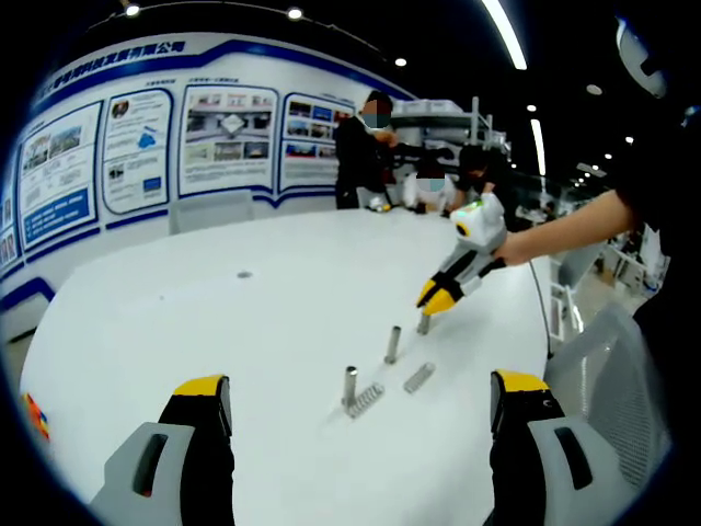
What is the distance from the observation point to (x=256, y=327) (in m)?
0.34

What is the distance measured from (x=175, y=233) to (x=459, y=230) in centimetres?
106.1

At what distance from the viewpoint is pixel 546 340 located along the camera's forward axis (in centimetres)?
32.9

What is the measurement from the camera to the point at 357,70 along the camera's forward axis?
2.14 meters

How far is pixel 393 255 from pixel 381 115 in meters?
1.37

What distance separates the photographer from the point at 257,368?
263 millimetres

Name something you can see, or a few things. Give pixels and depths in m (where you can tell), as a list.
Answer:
- worktop [220,317]: 0.346 m
- wall boards [141,137]

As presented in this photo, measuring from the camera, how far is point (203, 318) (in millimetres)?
334

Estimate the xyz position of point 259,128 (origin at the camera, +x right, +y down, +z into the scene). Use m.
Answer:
(-0.914, -1.317, 1.760)

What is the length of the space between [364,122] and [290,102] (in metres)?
0.96

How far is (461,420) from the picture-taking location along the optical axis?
0.21 m

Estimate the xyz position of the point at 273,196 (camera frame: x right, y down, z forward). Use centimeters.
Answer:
(-84.0, -73.0, 217.0)

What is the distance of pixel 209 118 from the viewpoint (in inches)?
54.96

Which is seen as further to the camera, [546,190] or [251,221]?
[546,190]

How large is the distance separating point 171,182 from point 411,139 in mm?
3216

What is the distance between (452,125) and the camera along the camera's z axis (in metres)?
2.22

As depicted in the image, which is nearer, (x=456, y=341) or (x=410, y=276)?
(x=456, y=341)

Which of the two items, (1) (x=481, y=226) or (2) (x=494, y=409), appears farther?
(1) (x=481, y=226)
